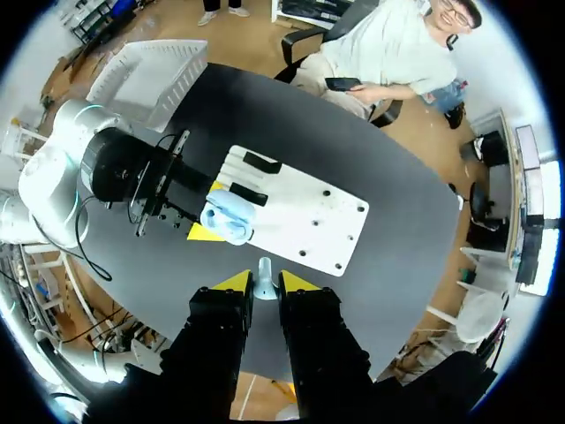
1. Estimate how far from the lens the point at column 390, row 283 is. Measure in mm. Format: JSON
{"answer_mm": 355}
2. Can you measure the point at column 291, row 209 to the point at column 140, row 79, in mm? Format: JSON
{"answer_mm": 558}
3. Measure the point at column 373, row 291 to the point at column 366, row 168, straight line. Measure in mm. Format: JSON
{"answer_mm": 281}
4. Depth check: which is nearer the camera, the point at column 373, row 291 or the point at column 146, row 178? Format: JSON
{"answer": "point at column 146, row 178"}
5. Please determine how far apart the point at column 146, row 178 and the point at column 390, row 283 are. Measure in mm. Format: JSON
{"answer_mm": 507}
